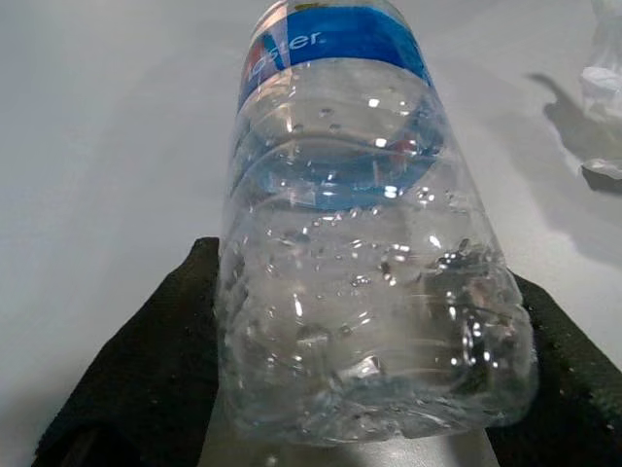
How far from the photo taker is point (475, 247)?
0.071 m

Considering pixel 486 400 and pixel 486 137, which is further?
pixel 486 137

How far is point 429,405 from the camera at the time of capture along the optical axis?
61mm

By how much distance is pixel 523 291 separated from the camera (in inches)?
2.84

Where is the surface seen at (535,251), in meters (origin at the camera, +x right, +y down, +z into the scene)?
(0.061, 0.006, 0.104)

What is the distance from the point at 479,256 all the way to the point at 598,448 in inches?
1.37

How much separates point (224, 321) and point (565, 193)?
125 millimetres

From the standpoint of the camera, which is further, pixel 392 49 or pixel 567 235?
pixel 567 235

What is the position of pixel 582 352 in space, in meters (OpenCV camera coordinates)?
(0.043, 0.020, 0.061)

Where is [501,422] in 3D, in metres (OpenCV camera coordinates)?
(0.031, 0.031, 0.062)

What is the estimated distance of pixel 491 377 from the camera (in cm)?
6.0

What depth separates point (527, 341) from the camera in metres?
0.063

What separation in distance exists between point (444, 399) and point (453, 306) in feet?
0.047

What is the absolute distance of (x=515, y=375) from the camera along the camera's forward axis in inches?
2.41

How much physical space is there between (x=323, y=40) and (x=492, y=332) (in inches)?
3.06

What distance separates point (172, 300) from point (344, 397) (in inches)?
1.30

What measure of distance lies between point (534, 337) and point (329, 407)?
3.6 cm

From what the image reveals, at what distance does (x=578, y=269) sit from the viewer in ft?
0.368

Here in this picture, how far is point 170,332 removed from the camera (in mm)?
63

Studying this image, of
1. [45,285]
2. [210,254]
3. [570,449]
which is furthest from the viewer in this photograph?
[45,285]

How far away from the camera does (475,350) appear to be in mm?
61

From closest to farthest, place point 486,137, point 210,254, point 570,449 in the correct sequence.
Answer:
point 570,449, point 210,254, point 486,137

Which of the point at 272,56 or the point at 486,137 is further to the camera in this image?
the point at 486,137
